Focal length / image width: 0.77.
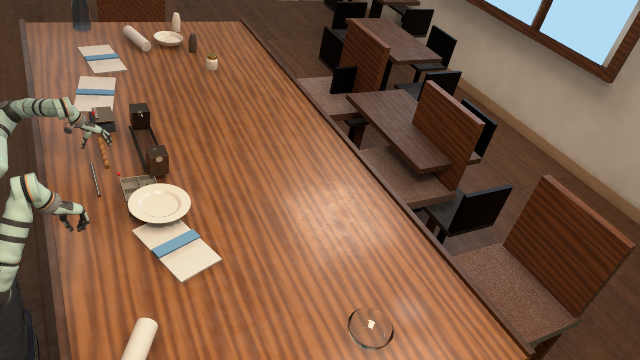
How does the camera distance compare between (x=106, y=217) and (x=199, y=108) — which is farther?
(x=199, y=108)

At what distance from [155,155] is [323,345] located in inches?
41.24

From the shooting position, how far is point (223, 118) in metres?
2.64

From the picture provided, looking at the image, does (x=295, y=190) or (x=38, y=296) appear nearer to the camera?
(x=295, y=190)

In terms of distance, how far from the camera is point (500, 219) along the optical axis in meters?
3.79

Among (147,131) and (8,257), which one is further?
(147,131)

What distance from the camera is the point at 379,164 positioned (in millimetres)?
3211

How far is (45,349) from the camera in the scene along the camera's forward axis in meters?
2.34

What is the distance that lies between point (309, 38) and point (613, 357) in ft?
14.60

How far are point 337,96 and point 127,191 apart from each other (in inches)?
84.24

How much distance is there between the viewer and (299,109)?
2.86 metres

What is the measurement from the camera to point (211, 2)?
6255 millimetres

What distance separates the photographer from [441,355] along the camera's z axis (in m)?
1.71

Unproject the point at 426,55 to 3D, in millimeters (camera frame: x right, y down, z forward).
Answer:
(936, -1095, 4365)

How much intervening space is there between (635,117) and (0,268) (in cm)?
437.3

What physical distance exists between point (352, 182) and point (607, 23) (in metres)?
2.92

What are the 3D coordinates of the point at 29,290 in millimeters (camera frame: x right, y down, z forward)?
(-1506, 573, 2573)

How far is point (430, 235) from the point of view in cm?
216.1

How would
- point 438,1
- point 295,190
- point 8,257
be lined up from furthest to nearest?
point 438,1, point 295,190, point 8,257

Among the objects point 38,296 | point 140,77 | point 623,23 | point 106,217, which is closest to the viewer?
point 106,217

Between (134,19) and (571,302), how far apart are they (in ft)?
12.26

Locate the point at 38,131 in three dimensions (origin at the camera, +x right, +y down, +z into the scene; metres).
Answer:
(-1.267, -0.218, 2.235)

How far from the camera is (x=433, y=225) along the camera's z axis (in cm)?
328.9
